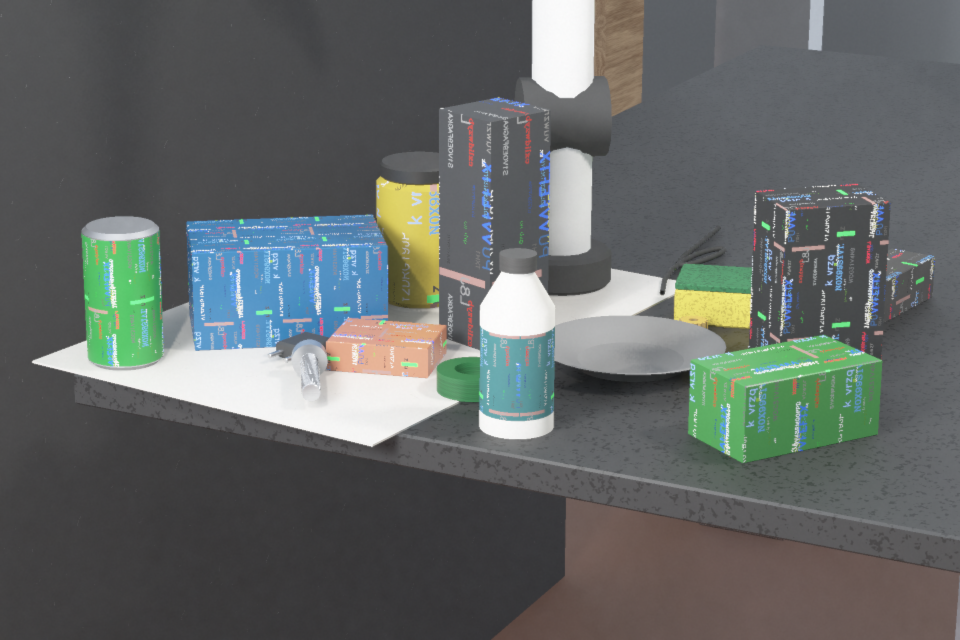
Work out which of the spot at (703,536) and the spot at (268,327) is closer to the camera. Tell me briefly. The spot at (268,327) is nearer the lens.
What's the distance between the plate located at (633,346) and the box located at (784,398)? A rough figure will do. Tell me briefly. roughly 0.3 m
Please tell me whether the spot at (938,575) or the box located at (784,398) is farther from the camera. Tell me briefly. The spot at (938,575) is deeper.
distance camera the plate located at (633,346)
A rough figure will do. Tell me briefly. Maybe 2.1 m.
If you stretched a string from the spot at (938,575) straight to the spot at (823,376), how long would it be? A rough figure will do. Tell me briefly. Approximately 2.1 m.
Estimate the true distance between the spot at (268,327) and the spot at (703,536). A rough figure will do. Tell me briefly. About 2.1 m, straight-line.
